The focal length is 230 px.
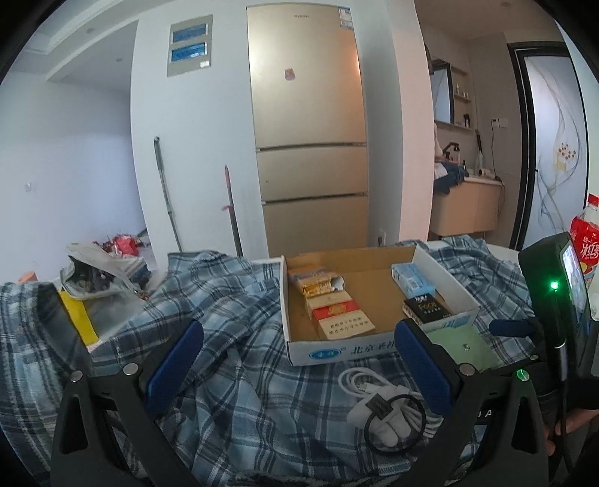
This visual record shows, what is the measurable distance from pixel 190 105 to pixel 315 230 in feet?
3.906

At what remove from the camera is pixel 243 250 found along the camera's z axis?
1.669 m

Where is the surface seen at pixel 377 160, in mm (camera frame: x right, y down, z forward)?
(526, -623, 1399)

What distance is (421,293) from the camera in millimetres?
289

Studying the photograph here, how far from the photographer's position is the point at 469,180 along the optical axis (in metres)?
1.170

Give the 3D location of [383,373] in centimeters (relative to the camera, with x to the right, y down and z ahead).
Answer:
(8.6, 12.3, 20.2)

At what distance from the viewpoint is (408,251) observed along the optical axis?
1.241 feet

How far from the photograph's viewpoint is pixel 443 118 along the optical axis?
4.717 ft

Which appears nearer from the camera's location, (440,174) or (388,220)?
(440,174)

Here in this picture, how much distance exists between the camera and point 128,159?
97.71 inches

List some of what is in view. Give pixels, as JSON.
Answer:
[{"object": "cable", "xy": [413, 416]}]

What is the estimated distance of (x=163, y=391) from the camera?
6.1 centimetres

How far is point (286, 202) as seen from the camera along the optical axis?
3.451ft

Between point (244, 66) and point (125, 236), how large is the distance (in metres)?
2.478

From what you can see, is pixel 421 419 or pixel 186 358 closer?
pixel 186 358

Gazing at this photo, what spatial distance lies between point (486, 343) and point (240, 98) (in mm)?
1633

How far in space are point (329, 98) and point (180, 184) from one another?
111.7 cm

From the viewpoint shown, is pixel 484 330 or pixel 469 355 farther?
pixel 484 330
